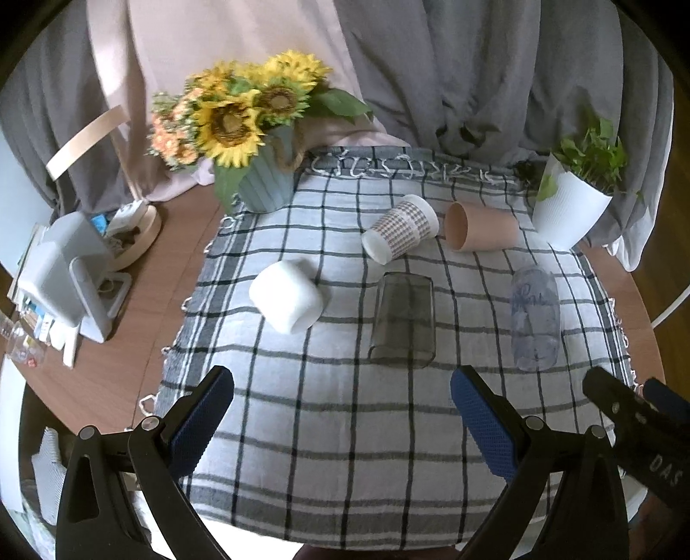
If you use the checked cloth seen at [336, 449] as a reference, is the tan cup seen at [473, 226] on the left or the right in the photo?
right
Imagine someone sliding the houndstooth paper cup seen at [410, 222] over to the white cup seen at [288, 300]. Right or left, in the image?
left
In the camera image, is the checked cloth seen at [336, 449] up or down from the tan cup seen at [473, 226]?
down
Compared to the white cup seen at [288, 300], is the checked cloth seen at [336, 449] down or up on screen?
down
Would the robot find the houndstooth paper cup seen at [410, 222] too wide for its fingers, which open to 5 inches? Write 1 for yes and 0 for no.
0
To reach the checked cloth seen at [336, 449] in this image, which way should the houndstooth paper cup seen at [410, 222] go vertically?
down
